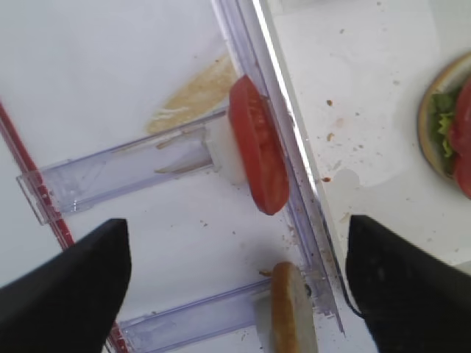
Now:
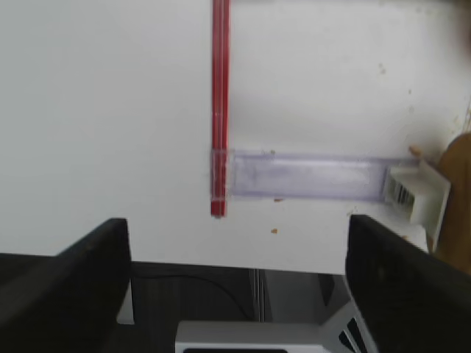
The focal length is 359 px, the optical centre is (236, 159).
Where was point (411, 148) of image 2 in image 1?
[261, 272]
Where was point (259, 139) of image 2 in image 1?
[137, 308]
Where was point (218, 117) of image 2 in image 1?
hidden
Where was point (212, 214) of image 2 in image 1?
out of view
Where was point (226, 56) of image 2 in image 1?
hidden
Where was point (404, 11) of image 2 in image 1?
[197, 181]
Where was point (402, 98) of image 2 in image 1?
[231, 239]
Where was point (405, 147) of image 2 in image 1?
[256, 272]
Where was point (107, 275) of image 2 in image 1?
on the gripper
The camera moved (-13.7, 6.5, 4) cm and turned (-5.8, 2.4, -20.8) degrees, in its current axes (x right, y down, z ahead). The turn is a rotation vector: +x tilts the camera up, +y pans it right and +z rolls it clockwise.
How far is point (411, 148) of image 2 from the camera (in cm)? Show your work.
Same point in image 1: (261, 272)
Lens distortion: small
Corrected for the turn = (261, 272) rotated by (5.8, -2.4, 20.8) degrees = (212, 233)
Disparity in x = 212 − 411 = -199 px
Pixels from centre = 212 − 236 = -24 px
Depth = (focal length × move right − pixels from centre × move ahead) / disparity = (359 × (-13.7) − (-24) × 4) / (-199) = (-4918.3 − (-96)) / (-199) = -4822.3 / (-199) = 24.2 cm
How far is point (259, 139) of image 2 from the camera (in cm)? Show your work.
Same point in image 1: (137, 308)
Lens distortion: small
Corrected for the turn = (137, 308) rotated by (5.8, -2.4, 20.8) degrees = (85, 223)
Disparity in x = 85 − 259 = -174 px
Pixels from centre = 85 − 236 = -151 px
Depth = (focal length × move right − pixels from centre × move ahead) / disparity = (359 × (-13.7) − (-151) × 4) / (-174) = (-4918.3 − (-604)) / (-174) = -4314.3 / (-174) = 24.8 cm
